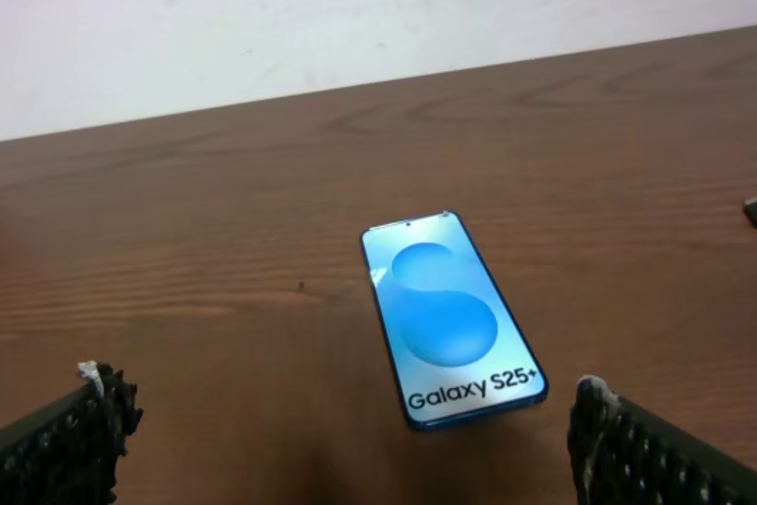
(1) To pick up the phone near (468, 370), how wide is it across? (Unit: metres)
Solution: About 0.075 metres.
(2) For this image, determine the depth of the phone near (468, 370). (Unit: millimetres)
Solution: 248 millimetres or so.
